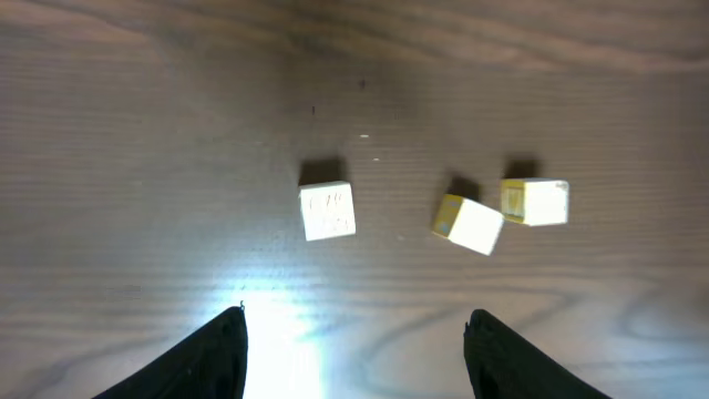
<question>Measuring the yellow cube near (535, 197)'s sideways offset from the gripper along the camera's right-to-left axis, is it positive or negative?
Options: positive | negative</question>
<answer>negative</answer>
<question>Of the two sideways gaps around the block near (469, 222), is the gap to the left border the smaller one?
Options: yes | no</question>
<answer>no</answer>
